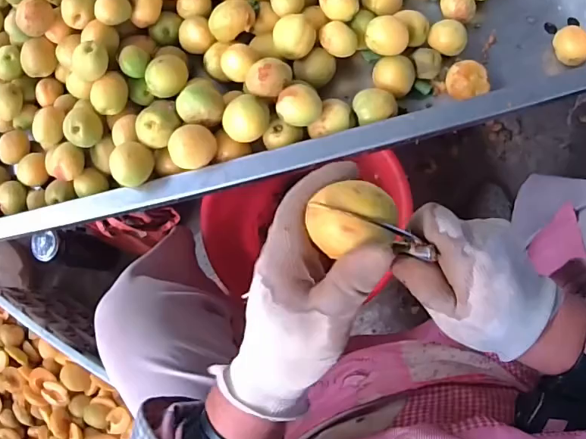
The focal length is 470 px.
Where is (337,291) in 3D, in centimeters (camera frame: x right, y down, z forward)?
(2.4, 3.9, 24.8)

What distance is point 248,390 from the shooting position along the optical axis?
0.865ft

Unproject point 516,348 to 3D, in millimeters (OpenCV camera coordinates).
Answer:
(144, 89, 271)

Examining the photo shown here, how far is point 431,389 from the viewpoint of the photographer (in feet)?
1.236

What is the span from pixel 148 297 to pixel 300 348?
9.75 inches

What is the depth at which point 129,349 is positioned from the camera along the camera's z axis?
0.430 metres

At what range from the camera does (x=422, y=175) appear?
89.6 centimetres

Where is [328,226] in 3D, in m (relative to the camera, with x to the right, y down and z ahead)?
(0.019, 0.004, 0.253)

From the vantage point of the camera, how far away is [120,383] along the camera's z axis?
0.439 metres

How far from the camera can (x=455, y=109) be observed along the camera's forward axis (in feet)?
1.479

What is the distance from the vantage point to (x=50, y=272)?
94.8cm

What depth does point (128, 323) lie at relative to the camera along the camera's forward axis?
1.425 ft

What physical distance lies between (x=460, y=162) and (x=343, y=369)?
0.556 m

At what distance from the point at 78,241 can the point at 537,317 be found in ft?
2.415

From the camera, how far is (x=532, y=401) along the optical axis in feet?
0.950
